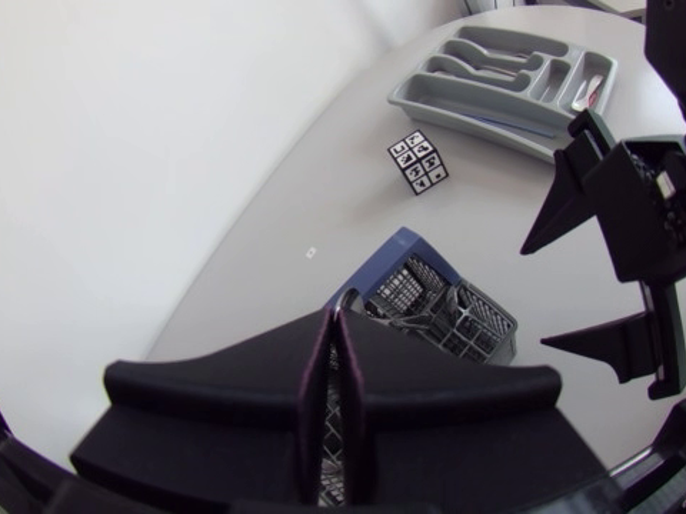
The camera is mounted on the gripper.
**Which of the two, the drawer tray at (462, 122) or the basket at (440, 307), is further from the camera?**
Looks like the drawer tray.

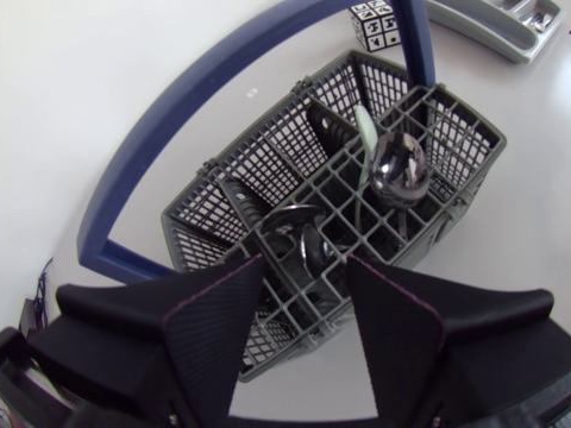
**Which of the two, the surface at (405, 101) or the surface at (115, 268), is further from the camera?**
Looks like the surface at (405, 101).

